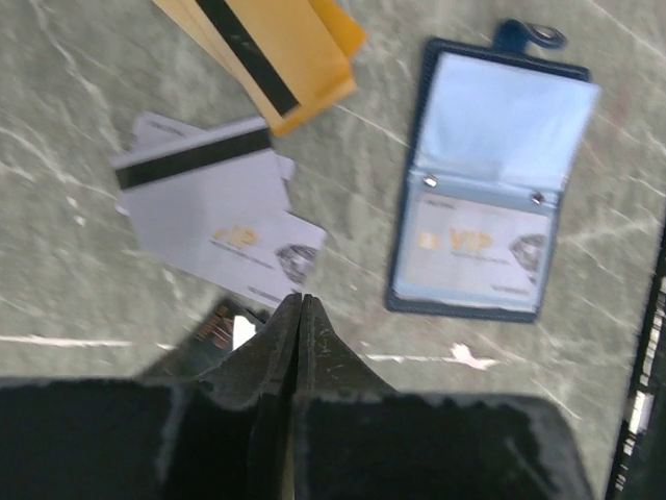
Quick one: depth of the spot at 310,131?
It's 254 millimeters away.
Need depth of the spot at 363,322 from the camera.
That's 277 millimeters.
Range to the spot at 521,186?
It's 275 millimeters away.
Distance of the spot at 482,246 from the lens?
Its depth is about 271 millimeters.
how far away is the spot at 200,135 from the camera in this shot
The spot at 200,135 sits about 243 millimeters away.
